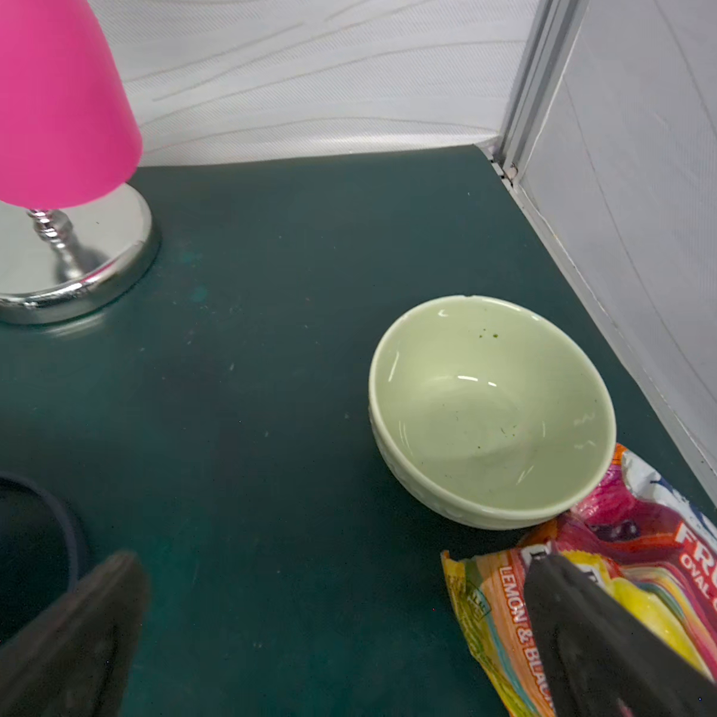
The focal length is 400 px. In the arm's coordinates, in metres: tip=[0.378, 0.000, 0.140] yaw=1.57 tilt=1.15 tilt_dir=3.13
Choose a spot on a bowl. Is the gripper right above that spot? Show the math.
Bowl: at (492, 409)
Going straight down, the gripper lands at: (326, 643)
Offset right in the picture ~ 0.100 m
Offset up in the picture ~ 0.109 m
Picture right, in the arm's axes = (cos(yaw), sin(yaw)) = (cos(1.57), sin(1.57)) = (0.001, 1.000)
Picture up, in the arm's axes = (-sin(yaw), cos(yaw)) = (-1.000, 0.001)
Move = offset right * picture right + offset up * picture up = 0.100 * (0.001, 1.000) + 0.109 * (-1.000, 0.001) = (-0.109, 0.100) m
Target = tip + move = (0.378, 0.000) + (-0.109, 0.100) = (0.269, 0.100) m
Length of the move = sqrt((-0.109)**2 + 0.100**2) = 0.148 m
Lined up (within 0.02 m)? 0.148 >= 0.02, so no
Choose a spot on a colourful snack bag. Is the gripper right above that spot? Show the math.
Colourful snack bag: at (635, 536)
Going straight down, the gripper lands at: (326, 643)
Offset right in the picture ~ 0.130 m
Offset up in the picture ~ 0.031 m
Picture right, in the arm's axes = (cos(yaw), sin(yaw)) = (cos(1.57), sin(1.57)) = (0.001, 1.000)
Picture up, in the arm's axes = (-sin(yaw), cos(yaw)) = (-1.000, 0.001)
Move = offset right * picture right + offset up * picture up = 0.130 * (0.001, 1.000) + 0.031 * (-1.000, 0.001) = (-0.031, 0.130) m
Target = tip + move = (0.378, 0.000) + (-0.031, 0.130) = (0.347, 0.130) m
Length of the move = sqrt((-0.031)**2 + 0.130**2) = 0.134 m
Lined up (within 0.02 m)? 0.134 >= 0.02, so no
